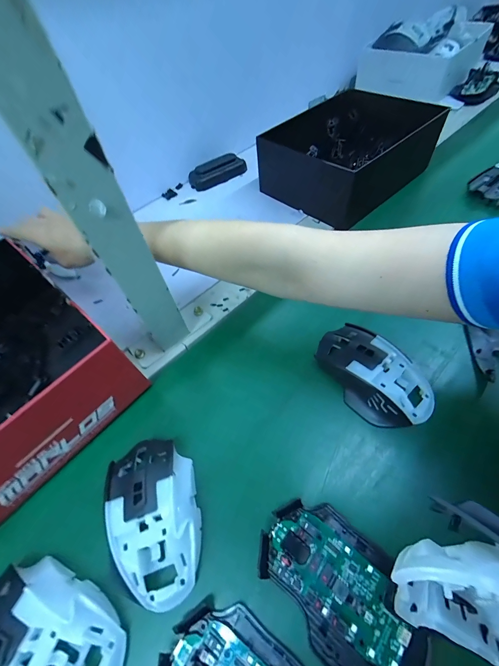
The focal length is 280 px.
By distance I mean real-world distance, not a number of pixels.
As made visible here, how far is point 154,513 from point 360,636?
6.20 inches

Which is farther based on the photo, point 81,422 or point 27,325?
point 27,325

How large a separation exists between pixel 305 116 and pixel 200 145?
0.846m

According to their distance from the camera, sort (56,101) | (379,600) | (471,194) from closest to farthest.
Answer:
(56,101), (379,600), (471,194)

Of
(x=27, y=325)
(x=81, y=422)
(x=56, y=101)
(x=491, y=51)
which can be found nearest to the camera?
(x=56, y=101)

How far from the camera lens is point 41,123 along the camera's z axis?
5.69 inches

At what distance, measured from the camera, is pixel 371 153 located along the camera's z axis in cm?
49.9

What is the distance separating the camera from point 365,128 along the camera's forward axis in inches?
19.48

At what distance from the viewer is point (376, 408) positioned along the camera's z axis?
26.0 cm

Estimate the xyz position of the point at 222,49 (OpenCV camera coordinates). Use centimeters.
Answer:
(-7.9, -82.6, 82.9)

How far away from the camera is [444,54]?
1.872 ft

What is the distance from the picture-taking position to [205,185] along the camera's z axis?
0.516 meters

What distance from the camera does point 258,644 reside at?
0.192m

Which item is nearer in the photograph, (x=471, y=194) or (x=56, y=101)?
(x=56, y=101)

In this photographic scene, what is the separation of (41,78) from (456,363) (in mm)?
382

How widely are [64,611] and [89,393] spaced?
0.148 m

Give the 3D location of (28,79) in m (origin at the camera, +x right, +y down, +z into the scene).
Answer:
(-0.104, -0.119, 0.133)

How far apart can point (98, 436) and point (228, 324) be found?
18.4 cm

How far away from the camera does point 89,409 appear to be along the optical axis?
25.7cm

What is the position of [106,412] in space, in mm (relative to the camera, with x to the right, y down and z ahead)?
(-138, 77, 273)

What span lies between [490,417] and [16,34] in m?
0.428

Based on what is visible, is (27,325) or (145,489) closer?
(145,489)

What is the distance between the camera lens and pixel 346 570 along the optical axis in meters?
0.202
